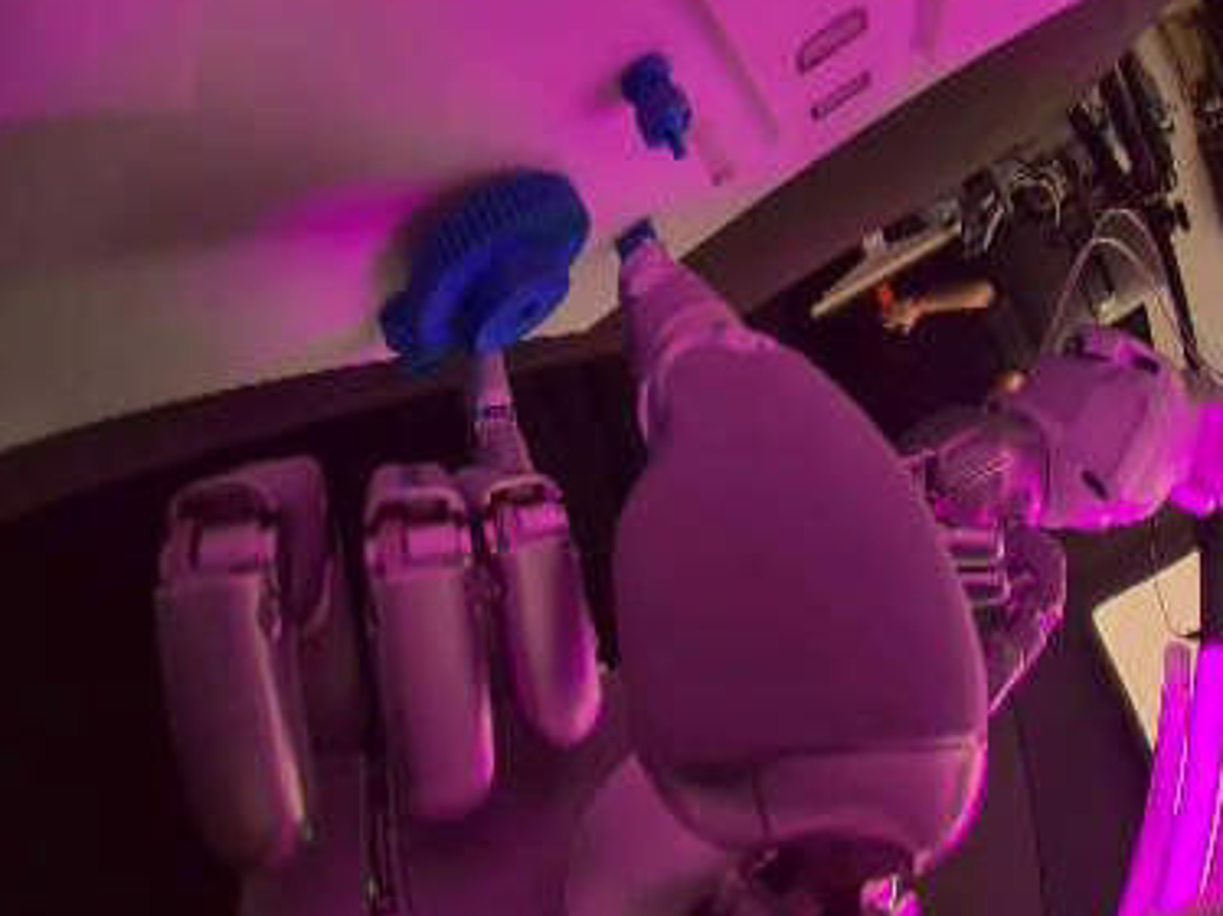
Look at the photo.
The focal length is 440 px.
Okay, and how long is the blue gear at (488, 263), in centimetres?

7.4 centimetres

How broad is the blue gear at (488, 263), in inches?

1.6 inches

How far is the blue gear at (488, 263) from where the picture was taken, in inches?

4.8 inches

